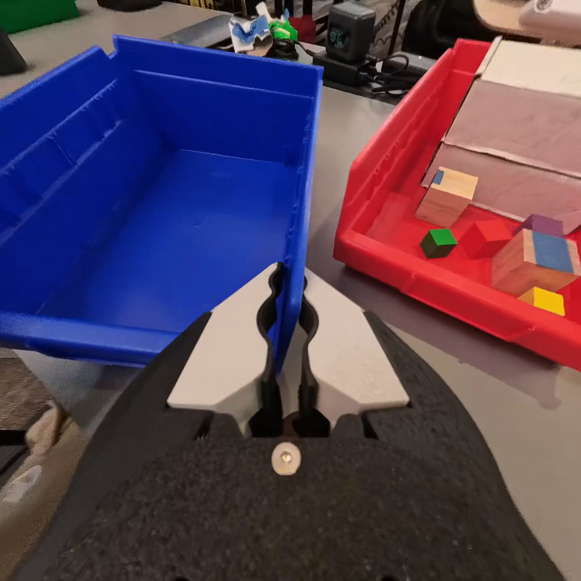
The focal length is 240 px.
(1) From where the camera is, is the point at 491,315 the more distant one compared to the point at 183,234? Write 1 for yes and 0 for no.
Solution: 0
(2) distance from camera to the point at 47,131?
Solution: 7.4 inches
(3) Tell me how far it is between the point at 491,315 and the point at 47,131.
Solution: 13.9 inches
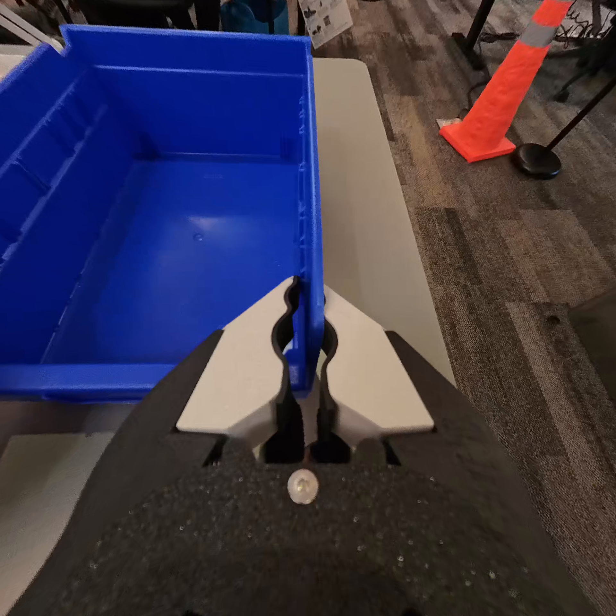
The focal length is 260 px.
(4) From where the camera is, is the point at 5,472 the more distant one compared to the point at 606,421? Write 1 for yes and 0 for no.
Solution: 0
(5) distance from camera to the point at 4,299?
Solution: 6.5 inches
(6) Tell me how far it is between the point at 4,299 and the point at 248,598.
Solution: 9.1 inches
